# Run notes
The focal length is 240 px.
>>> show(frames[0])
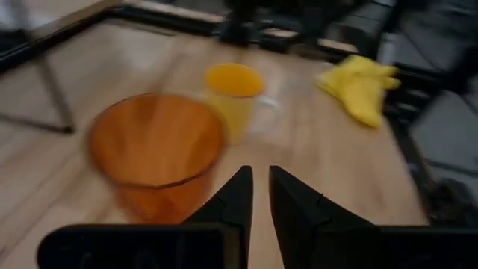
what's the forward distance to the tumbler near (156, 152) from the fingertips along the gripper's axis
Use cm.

approximately 10.0 cm

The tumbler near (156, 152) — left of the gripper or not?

yes

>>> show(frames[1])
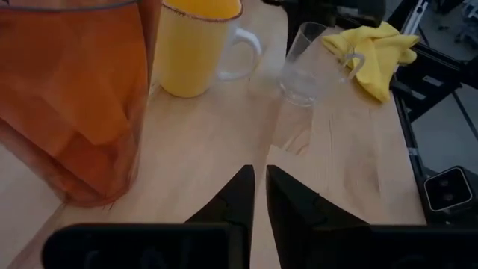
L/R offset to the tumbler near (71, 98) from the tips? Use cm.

left 7.5 cm

